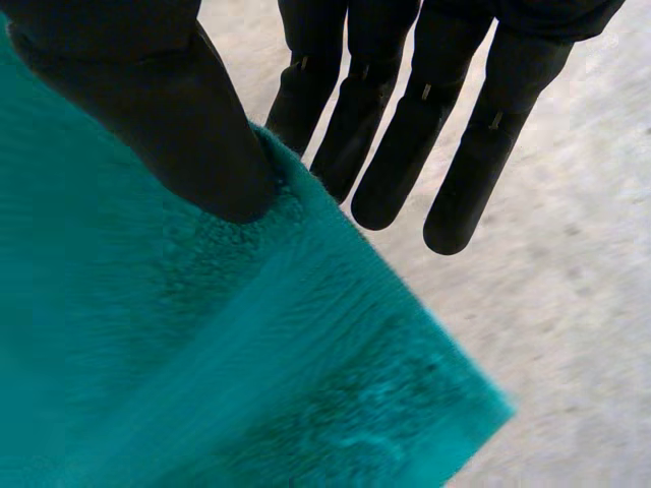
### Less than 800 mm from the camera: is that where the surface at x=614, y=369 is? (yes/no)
Yes

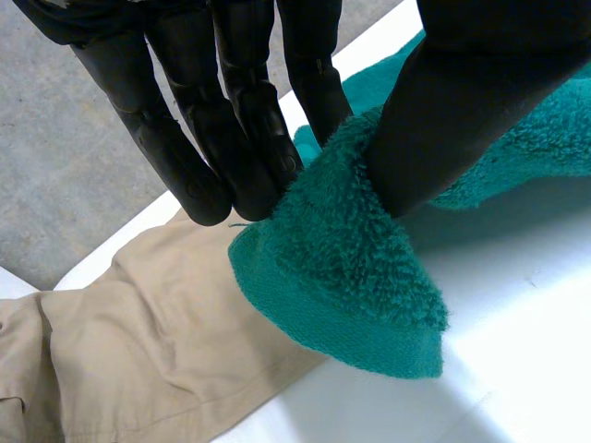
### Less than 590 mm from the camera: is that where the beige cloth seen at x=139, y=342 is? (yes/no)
Yes

